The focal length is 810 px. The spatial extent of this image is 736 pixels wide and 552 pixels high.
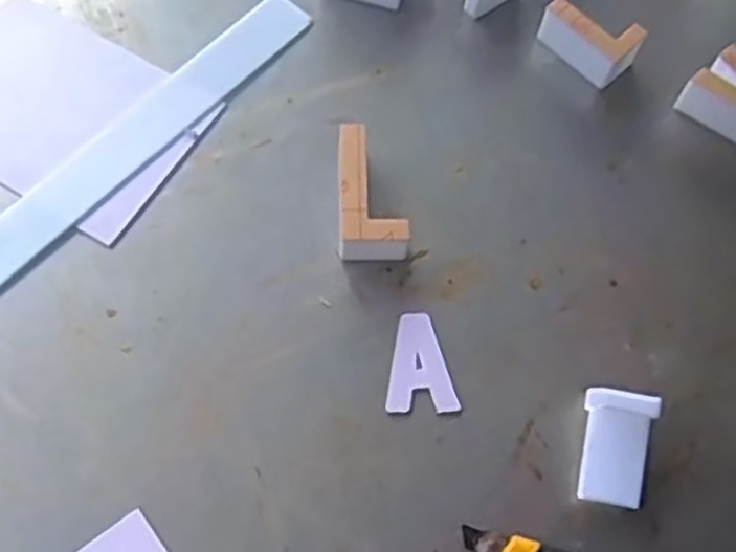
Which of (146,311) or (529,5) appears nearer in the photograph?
(146,311)

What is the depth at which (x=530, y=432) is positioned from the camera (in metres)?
0.640

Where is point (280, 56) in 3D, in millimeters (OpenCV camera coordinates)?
(-84, -211, 784)

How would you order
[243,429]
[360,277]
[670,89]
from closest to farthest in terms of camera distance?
[243,429] < [360,277] < [670,89]

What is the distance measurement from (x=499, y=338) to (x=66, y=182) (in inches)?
15.57

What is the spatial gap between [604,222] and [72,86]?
1.639 ft

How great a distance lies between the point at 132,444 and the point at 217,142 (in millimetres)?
280

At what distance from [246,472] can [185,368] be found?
0.324ft

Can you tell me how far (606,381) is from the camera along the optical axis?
66.2 cm

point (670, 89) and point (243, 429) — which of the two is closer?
point (243, 429)

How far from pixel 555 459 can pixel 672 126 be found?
1.166ft

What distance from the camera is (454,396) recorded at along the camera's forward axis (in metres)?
0.647

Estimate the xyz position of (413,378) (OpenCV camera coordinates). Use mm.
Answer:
(36, 83, 652)

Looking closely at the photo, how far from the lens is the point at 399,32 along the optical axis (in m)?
0.826

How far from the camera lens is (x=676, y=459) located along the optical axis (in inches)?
25.20

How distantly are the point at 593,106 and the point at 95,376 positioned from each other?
0.519 metres

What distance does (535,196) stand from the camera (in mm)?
745

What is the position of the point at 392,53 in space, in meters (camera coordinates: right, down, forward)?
(0.024, -0.220, 0.814)

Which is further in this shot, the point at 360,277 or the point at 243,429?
the point at 360,277

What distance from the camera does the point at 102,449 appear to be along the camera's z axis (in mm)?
618

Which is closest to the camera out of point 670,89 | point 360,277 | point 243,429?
point 243,429

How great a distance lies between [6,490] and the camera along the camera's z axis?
1.965ft

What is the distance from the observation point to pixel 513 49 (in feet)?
2.689
